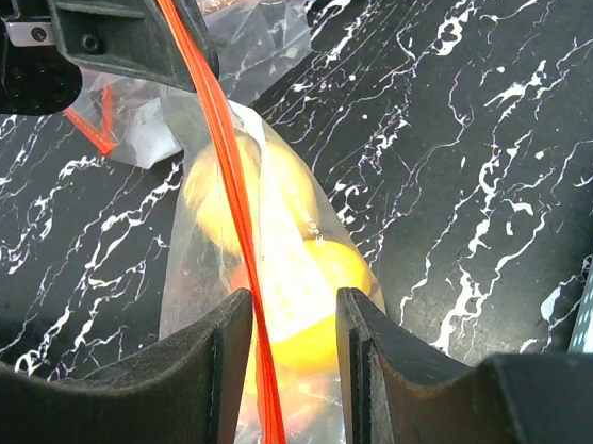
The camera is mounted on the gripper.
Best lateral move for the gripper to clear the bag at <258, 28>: right.
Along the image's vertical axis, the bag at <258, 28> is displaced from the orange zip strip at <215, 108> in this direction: up.
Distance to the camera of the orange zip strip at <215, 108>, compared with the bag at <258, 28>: closer.
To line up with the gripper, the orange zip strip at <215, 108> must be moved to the right in this image.
